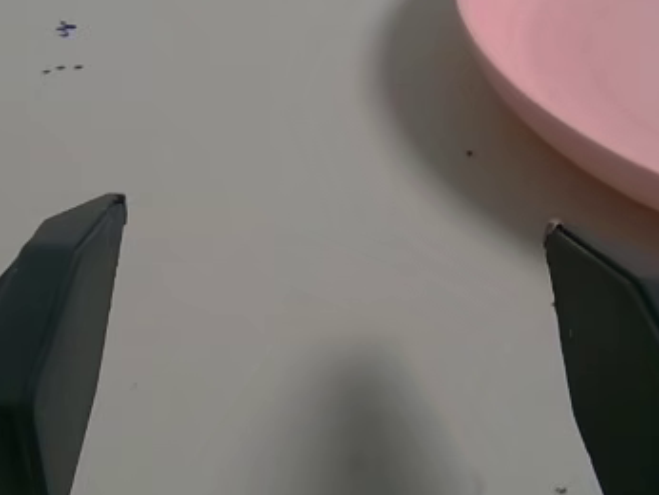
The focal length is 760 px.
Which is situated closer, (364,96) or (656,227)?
(656,227)

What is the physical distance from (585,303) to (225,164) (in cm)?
13.2

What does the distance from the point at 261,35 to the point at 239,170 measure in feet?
0.220

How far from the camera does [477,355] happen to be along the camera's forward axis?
178 millimetres

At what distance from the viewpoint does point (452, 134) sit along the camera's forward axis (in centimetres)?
22.4

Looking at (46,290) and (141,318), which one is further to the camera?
(141,318)

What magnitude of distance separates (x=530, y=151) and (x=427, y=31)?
0.213ft

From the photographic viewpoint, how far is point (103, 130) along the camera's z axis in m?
0.235

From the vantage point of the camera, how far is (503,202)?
20.7 centimetres

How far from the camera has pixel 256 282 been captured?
0.640ft

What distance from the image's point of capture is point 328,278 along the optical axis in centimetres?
19.4

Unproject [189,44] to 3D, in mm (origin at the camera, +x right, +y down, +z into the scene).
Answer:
(-50, -72, 261)

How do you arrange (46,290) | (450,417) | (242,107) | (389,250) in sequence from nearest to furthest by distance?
1. (46,290)
2. (450,417)
3. (389,250)
4. (242,107)

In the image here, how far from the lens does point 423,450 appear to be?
164 millimetres

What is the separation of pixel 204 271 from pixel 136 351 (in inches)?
1.11

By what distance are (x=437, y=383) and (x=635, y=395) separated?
77 mm

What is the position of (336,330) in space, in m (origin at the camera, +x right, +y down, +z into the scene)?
(0.001, 0.020, 0.185)

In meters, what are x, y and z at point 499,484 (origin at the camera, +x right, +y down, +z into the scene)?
(0.034, 0.048, 0.159)

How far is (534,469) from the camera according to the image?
160mm

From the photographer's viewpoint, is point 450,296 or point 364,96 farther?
point 364,96

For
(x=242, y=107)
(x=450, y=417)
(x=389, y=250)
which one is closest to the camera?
(x=450, y=417)

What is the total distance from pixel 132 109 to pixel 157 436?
11.6 cm

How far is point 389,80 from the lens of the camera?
0.242 metres
